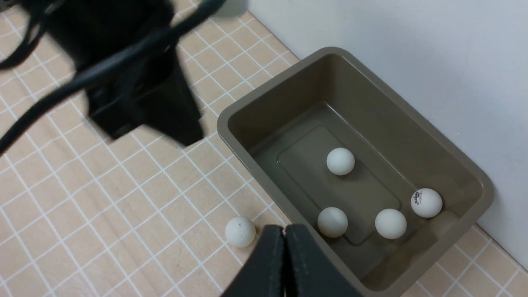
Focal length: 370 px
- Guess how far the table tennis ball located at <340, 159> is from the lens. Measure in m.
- 0.533 m.
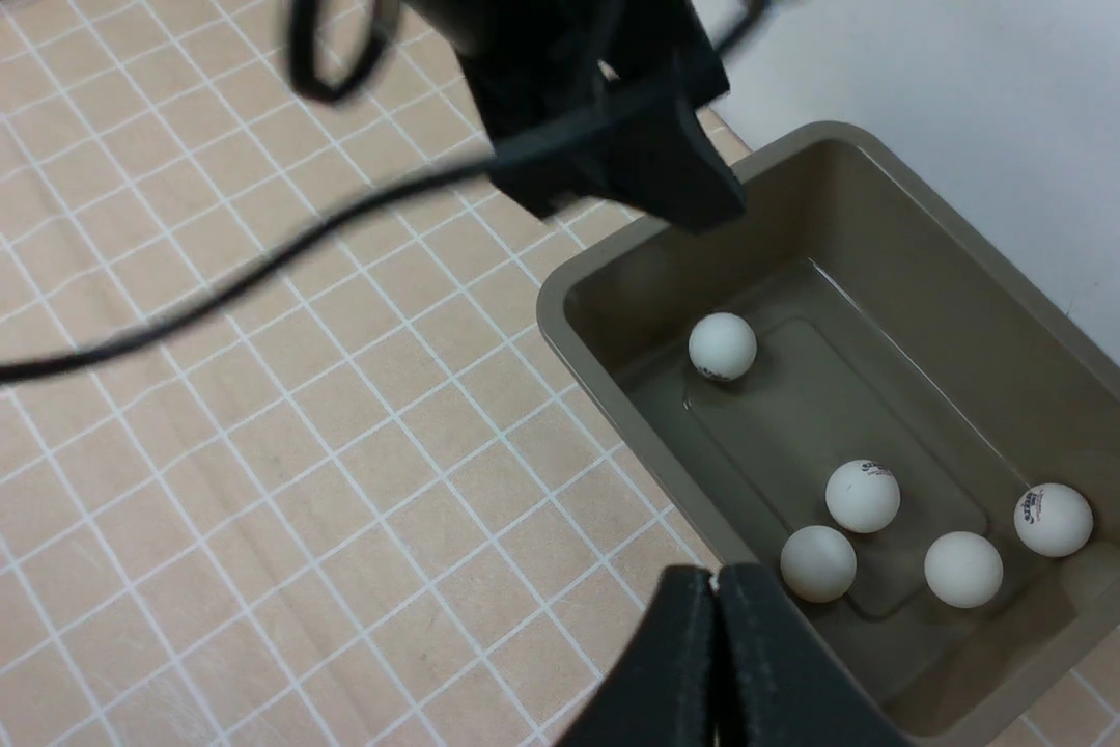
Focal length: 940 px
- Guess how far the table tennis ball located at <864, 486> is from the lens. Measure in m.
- 0.501 m.
